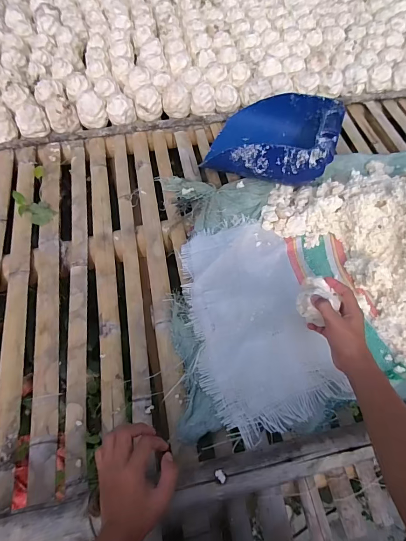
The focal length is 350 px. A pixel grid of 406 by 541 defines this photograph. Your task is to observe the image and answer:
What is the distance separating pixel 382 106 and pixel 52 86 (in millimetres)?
1037

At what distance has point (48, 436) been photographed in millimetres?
611

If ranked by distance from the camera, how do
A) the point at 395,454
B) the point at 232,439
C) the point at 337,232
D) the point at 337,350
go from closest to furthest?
1. the point at 395,454
2. the point at 337,350
3. the point at 232,439
4. the point at 337,232

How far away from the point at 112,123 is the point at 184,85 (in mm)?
240

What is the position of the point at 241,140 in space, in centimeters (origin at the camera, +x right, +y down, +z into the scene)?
(11.3, -38.7, 104.1)

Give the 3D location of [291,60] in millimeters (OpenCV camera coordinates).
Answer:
(282, -670, 1117)

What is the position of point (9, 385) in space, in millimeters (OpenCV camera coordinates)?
(-361, 214, 651)

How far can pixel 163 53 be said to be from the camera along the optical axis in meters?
1.135

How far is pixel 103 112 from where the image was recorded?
3.345 feet

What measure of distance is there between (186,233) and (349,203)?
1.262ft

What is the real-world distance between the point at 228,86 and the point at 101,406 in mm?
940

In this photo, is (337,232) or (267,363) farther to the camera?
(337,232)

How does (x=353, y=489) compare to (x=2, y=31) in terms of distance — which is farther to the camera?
(x=2, y=31)

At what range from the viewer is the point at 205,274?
0.745 m

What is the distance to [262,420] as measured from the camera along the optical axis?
0.607 m

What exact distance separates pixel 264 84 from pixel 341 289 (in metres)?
0.750

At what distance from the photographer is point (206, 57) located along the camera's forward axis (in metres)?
1.137

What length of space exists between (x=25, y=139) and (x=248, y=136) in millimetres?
645

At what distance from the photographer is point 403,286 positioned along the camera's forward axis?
73.8 centimetres

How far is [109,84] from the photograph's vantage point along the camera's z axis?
1030 mm

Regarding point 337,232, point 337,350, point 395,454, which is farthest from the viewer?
point 337,232

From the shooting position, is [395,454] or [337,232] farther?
[337,232]

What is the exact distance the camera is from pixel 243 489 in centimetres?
51.0
